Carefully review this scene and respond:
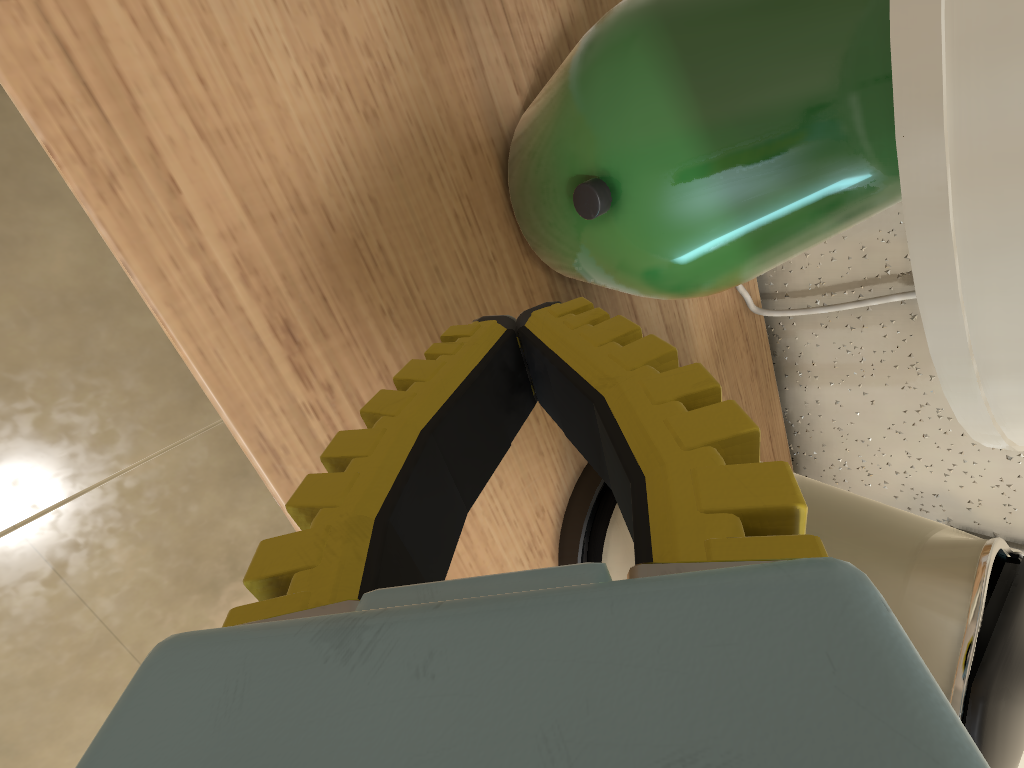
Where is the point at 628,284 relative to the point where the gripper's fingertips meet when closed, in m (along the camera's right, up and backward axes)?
(0.056, 0.045, -0.118)

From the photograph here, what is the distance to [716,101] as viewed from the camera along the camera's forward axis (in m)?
0.18

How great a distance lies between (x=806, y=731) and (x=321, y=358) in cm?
24.5

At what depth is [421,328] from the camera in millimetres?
277

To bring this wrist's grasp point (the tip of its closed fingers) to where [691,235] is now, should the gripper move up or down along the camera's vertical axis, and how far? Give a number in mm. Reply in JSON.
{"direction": "up", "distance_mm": 57}

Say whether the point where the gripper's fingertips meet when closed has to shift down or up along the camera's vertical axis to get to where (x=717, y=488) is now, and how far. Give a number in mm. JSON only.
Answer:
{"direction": "down", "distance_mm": 22}

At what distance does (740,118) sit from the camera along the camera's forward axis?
18.2 centimetres

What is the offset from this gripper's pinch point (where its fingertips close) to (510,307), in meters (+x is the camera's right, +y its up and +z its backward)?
(-0.005, 0.041, -0.170)

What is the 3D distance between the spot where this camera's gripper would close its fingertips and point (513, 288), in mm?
178

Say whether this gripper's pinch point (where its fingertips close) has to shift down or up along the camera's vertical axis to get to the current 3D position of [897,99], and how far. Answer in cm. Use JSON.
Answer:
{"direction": "up", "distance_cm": 4.4}

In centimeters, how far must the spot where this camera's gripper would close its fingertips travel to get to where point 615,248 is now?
12.0

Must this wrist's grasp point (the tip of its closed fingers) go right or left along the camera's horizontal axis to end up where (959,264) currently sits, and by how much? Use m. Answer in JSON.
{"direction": "right", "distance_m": 0.085}

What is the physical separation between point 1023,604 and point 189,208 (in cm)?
40.1

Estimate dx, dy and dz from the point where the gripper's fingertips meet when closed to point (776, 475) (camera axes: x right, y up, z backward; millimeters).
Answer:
(31, -20, 73)

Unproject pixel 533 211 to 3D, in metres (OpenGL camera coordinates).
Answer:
(0.012, 0.096, -0.274)

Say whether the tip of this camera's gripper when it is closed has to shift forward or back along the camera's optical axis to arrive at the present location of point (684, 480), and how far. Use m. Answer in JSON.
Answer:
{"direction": "back", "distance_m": 0.069}

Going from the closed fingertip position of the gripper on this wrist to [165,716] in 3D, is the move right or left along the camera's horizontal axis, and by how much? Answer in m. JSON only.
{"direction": "left", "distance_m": 0.039}

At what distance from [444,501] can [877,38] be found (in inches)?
7.70

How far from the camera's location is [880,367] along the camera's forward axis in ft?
1.43

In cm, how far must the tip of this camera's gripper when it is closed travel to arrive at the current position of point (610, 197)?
11.1
